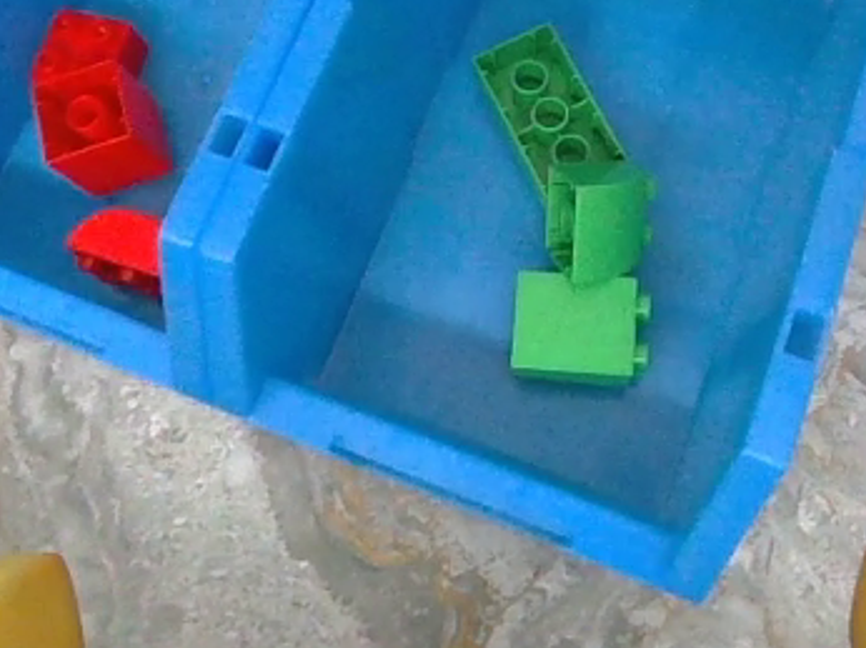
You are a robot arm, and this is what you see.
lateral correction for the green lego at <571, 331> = right
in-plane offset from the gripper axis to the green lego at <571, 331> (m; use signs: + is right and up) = 0.036, -0.090
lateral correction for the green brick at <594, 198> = right
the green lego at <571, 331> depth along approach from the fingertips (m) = 0.196
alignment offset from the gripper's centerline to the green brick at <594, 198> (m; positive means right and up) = 0.042, -0.048
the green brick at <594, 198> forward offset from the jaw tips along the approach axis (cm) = 20.5
